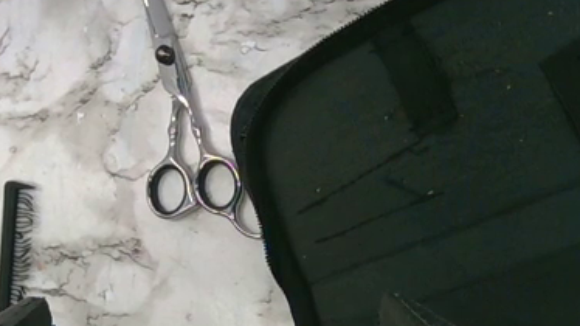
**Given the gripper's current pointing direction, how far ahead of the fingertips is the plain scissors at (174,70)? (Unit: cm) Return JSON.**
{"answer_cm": 16.2}

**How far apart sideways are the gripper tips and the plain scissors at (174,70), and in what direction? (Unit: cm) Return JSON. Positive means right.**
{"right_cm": -2.3}

